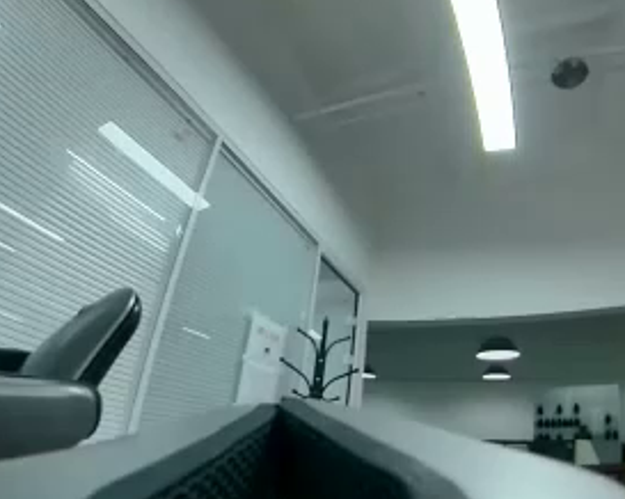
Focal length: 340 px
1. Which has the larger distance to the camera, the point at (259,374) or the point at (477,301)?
The point at (477,301)
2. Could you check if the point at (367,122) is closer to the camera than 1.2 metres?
No
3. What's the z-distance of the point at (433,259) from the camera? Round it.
About 3.1 metres
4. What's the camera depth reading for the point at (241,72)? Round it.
About 1.8 metres
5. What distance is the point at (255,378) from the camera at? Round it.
About 1.6 metres
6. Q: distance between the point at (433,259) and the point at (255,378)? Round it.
About 2.1 metres
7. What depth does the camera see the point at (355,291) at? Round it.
About 2.9 metres
